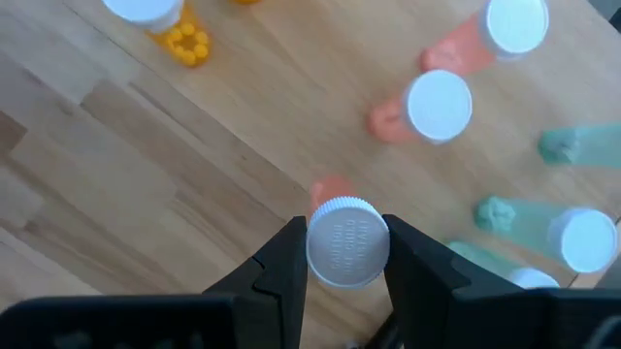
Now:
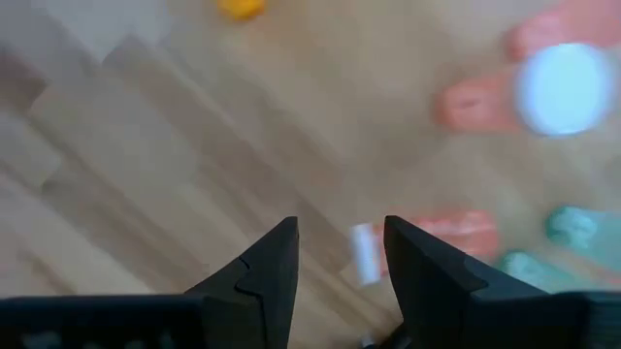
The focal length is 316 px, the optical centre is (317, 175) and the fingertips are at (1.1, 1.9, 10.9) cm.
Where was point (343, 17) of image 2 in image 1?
[283, 57]
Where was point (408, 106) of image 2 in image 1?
[346, 125]
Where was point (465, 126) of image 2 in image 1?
[392, 138]
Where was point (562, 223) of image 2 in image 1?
[486, 212]
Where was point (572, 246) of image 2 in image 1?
[497, 230]
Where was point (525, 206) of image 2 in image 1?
[455, 201]
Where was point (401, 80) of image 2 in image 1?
[336, 104]
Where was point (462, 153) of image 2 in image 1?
[396, 161]
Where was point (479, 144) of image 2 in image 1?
[410, 152]
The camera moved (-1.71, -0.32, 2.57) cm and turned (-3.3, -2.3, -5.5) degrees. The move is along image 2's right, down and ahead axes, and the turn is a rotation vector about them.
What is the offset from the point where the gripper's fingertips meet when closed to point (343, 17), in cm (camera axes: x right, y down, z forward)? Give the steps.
Match in image 1: (283, 57)
Lens distortion: small
With the camera's turn undone = (283, 57) rotated by (3.3, 2.3, 5.5) degrees = (308, 34)
Parallax in x = 308 − 343 = -35 px
Pixels from centre = 308 − 317 = -9 px
Depth = (focal length × move right − pixels from centre × move ahead) / parallax = (316 × (-1.71) − (-9) × 2.57) / (-35) = (-540.36 − (-23.13)) / (-35) = -517.23 / (-35) = 14.8 cm
Right of the camera = (x − centre x) × depth / focal length = (343 − 317) × 14.8 / 316 = 1.2 cm
Down from the camera = (y − centre y) × depth / focal length = (17 − 175) × 14.8 / 316 = -7.4 cm
Offset = (right, down, depth) − fingertips = (1.2, -7.4, 14.8) − (1.1, 1.9, 10.9) = (0.1, -9.3, 3.9) cm
Between the fingers? no
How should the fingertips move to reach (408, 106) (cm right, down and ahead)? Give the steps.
Match in image 1: (346, 125)
Lens distortion: small
With the camera's turn undone = (346, 125) rotated by (3.3, 2.3, 5.5) degrees = (365, 110)
Parallax in x = 365 − 408 = -43 px
Pixels from centre = 365 − 317 = 48 px
Depth = (focal length × move right − pixels from centre × move ahead) / parallax = (316 × (-1.71) − 48 × 2.57) / (-43) = (-540.36 − 123.36) / (-43) = -663.72 / (-43) = 15.4 cm
Right of the camera = (x − centre x) × depth / focal length = (408 − 317) × 15.4 / 316 = 4.4 cm
Down from the camera = (y − centre y) × depth / focal length = (106 − 175) × 15.4 / 316 = -3.4 cm
Offset = (right, down, depth) − fingertips = (4.4, -3.4, 15.4) − (1.1, 1.9, 10.9) = (3.3, -5.3, 4.5) cm
Between the fingers? no
